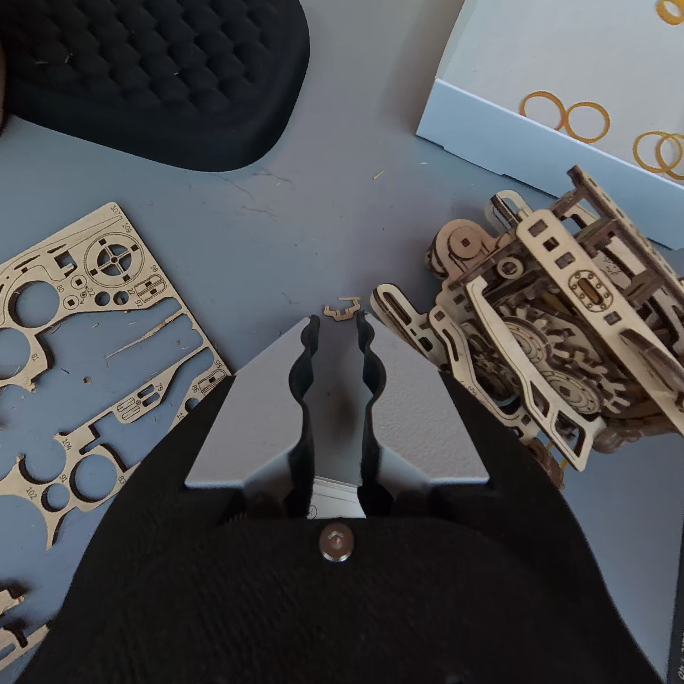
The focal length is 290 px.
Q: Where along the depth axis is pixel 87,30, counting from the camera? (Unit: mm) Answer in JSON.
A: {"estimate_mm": 151}
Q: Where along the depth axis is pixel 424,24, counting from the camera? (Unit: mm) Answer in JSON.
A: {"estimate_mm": 180}
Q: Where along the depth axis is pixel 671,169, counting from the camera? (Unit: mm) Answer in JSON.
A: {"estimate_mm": 172}
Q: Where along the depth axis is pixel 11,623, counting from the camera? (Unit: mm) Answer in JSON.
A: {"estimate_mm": 132}
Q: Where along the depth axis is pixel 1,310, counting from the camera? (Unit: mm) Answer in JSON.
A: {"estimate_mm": 144}
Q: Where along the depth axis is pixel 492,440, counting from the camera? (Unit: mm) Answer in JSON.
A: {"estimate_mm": 73}
